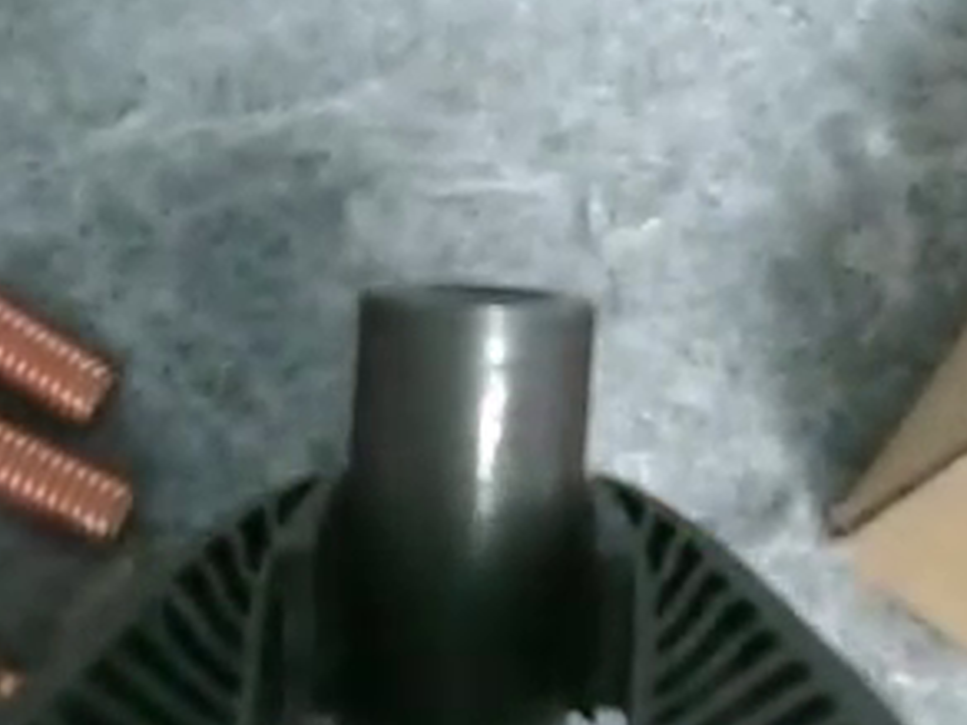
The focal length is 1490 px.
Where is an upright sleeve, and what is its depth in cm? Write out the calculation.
Pixel: (468, 402)
Endpoints: (328, 521), (592, 537)
Size in the image = sqrt((592 - 328)^2 + (537 - 521)^2) = 264 px
Actual size: about 2.2 cm
Depth = focal length * actual size / size in the image = 1490 * 2.2 / 264 = 12.4 cm
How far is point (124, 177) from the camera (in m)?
0.179
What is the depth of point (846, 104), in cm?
19.8
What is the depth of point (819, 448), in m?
0.178
